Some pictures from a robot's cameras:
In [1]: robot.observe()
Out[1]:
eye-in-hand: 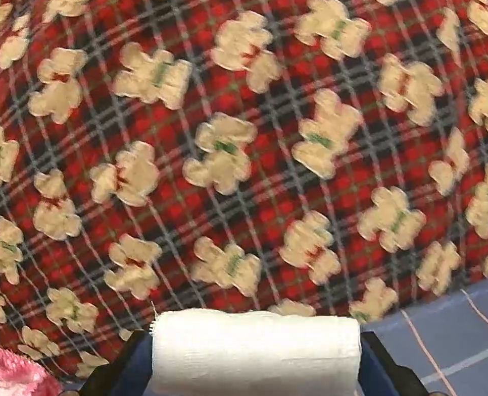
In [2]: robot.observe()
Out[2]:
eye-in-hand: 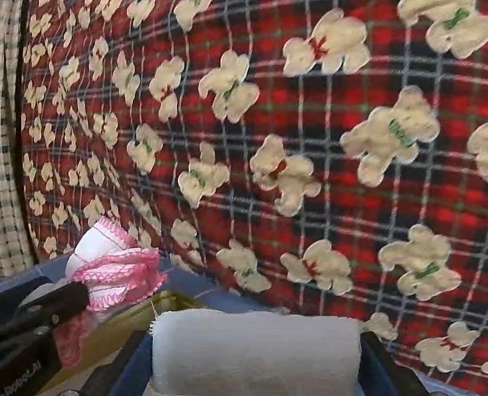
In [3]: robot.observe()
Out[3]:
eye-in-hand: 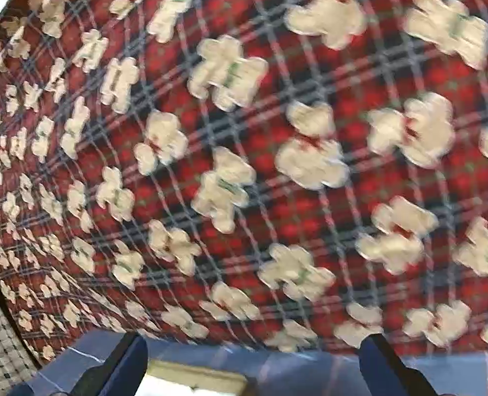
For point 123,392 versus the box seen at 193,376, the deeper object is the box seen at 193,376.
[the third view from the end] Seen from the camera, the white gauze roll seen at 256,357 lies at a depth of 0.095 meters.
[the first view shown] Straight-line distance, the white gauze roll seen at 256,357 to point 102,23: 0.307 meters.
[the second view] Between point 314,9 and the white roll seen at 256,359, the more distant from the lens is point 314,9.
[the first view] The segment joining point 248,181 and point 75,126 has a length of 0.183 meters.
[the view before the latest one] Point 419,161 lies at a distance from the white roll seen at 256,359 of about 0.194 meters.
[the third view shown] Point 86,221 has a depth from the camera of 0.418 meters.
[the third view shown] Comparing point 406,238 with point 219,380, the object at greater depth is point 219,380.
